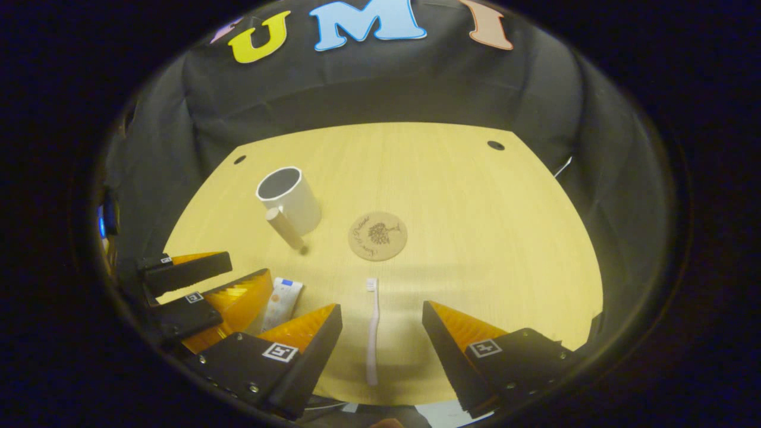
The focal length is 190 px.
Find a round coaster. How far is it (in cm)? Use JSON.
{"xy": [379, 229], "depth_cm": 28.5}
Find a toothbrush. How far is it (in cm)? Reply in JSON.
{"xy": [371, 280], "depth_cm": 23.4}
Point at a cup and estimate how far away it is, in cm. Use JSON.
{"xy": [292, 191], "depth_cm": 22.3}
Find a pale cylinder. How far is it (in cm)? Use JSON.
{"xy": [276, 217], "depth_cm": 19.1}
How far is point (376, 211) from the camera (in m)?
0.310
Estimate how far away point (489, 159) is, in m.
0.417
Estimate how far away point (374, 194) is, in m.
0.344
